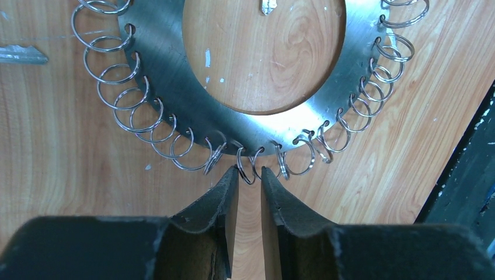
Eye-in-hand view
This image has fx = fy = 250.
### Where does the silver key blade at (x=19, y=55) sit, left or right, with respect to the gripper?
left

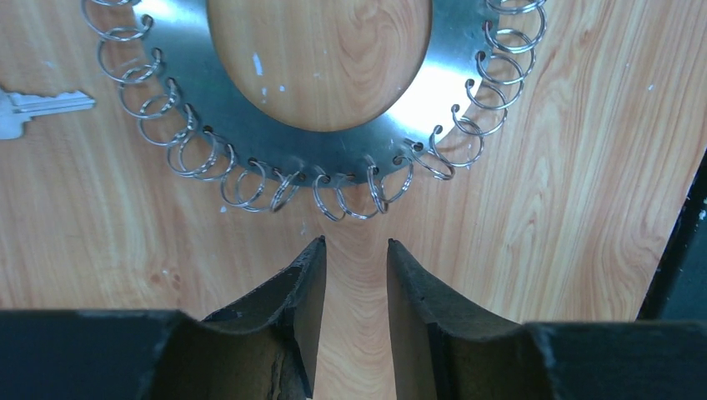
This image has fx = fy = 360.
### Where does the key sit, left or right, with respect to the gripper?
left

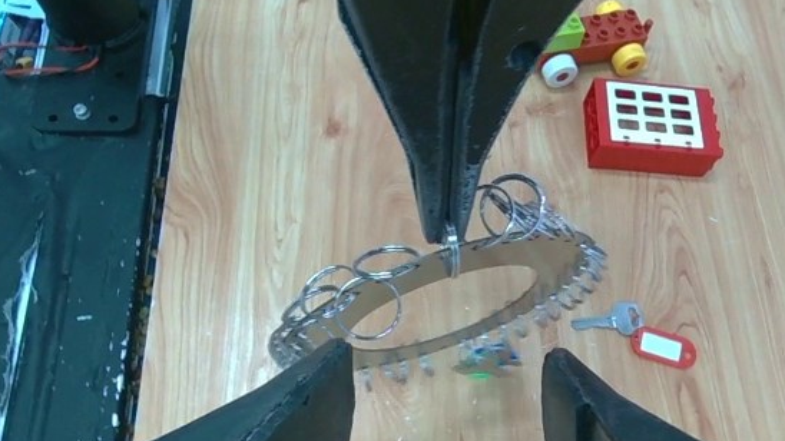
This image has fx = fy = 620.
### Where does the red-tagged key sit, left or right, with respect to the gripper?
right

